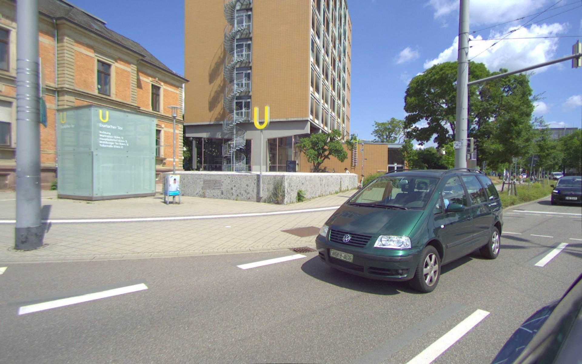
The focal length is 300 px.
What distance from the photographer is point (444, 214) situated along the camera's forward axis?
4469 millimetres

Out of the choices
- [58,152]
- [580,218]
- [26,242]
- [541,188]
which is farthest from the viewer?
[541,188]

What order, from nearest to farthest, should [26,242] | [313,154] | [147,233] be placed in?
[26,242], [147,233], [313,154]

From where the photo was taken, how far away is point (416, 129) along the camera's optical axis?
58072 millimetres

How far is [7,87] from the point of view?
58.0 ft

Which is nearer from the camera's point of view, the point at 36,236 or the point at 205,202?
the point at 36,236

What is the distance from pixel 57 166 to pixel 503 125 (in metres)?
25.1

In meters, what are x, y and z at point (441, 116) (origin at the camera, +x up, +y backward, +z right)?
(10.52, -53.28, 27.27)

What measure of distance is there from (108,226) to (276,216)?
513cm

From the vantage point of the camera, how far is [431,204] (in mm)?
4403

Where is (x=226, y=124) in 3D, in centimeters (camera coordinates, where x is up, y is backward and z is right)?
(696, -4025, -813)

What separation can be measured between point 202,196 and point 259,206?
4.53m

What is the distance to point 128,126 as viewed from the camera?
1502 centimetres

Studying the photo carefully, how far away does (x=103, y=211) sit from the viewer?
10.5 meters

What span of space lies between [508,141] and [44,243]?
22.7 meters

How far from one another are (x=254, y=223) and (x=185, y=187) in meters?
8.72

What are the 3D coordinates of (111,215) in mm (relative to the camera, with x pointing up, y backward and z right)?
(-1163, -9769, -5700)

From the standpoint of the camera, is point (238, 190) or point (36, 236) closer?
point (36, 236)

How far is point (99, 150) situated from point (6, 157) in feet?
29.2

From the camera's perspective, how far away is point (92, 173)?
1346 centimetres

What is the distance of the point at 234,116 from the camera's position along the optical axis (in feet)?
122

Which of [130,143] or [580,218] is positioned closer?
[580,218]

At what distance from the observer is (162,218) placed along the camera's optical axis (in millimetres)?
9521
